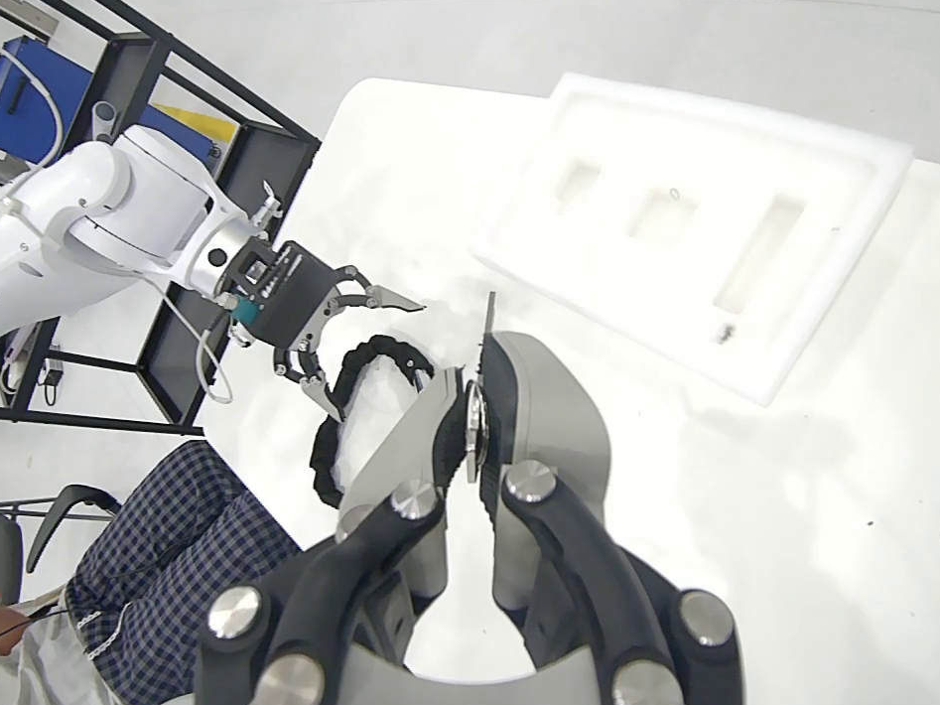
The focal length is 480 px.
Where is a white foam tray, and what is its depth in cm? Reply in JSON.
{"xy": [703, 227], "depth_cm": 38.4}
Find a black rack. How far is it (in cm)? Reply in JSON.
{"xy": [279, 151], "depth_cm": 112.0}
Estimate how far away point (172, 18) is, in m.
2.621
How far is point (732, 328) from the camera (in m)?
0.357
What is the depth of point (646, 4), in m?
1.126
